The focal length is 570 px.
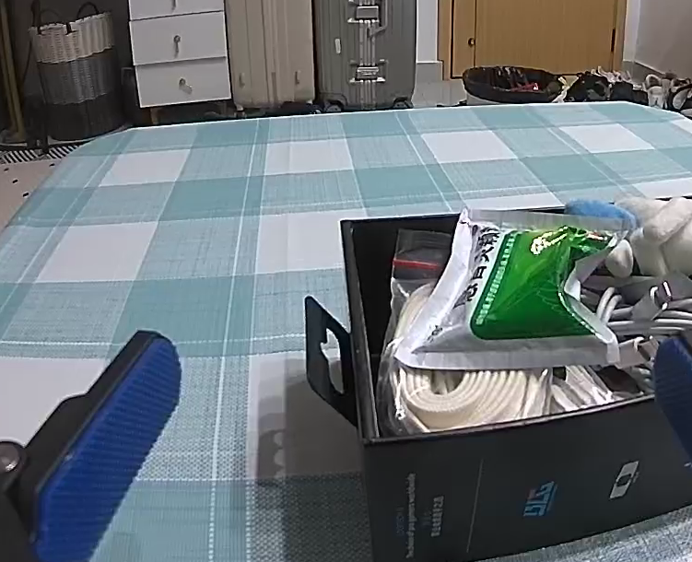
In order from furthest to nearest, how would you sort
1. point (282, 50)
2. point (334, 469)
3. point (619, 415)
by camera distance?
point (282, 50) > point (334, 469) > point (619, 415)

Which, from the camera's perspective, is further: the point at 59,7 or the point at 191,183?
the point at 59,7

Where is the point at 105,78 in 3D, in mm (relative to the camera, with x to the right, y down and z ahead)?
(-886, -680, 1817)

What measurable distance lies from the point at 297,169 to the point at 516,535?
0.356 meters

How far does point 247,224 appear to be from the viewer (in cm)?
38.1

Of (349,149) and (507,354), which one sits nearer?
(507,354)

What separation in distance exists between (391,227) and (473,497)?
116 millimetres

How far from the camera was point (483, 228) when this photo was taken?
8.39 inches

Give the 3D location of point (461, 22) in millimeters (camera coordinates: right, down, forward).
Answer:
(468, -1065, 2138)

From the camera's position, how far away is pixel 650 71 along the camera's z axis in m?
2.100

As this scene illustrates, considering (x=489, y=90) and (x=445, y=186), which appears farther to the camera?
(x=489, y=90)

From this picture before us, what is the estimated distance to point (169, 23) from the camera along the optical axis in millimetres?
1684

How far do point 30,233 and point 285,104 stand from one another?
1589 millimetres

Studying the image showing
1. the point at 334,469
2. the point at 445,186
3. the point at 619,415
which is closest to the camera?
the point at 619,415

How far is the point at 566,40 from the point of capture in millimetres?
2211

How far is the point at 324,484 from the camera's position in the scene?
8.13 inches

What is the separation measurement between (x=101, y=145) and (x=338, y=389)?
1.499 feet

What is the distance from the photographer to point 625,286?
0.189 metres

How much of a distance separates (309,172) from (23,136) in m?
2.010

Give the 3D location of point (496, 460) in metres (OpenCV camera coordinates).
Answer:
(0.037, 0.048, 0.139)

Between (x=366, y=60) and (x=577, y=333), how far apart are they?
176.8 cm

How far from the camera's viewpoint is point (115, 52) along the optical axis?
1.828m

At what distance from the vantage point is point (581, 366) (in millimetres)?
160
